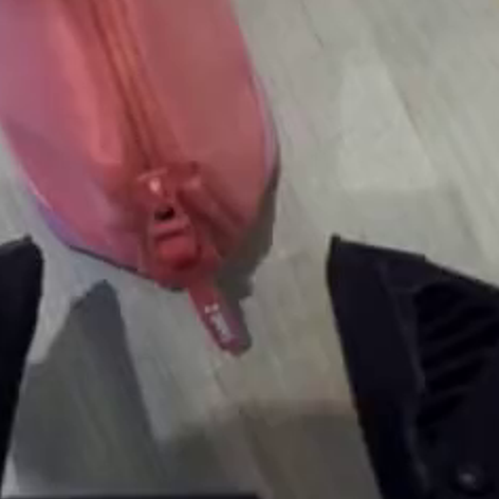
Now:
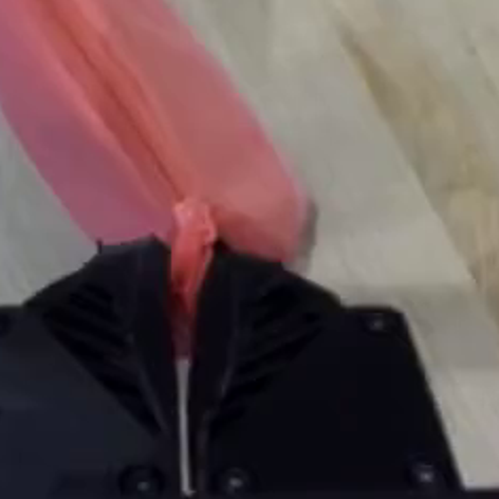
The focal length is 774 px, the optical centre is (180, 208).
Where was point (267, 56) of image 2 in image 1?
out of view
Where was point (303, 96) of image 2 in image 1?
out of view
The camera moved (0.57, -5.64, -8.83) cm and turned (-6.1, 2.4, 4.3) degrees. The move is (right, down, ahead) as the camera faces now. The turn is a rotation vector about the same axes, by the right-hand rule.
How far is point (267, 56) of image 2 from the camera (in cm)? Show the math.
In image 1: out of view, so can't triangulate
Depth by eye ≈ 34.7 cm
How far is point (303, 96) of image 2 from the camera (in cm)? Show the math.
In image 1: out of view, so can't triangulate
Depth by eye ≈ 34.5 cm
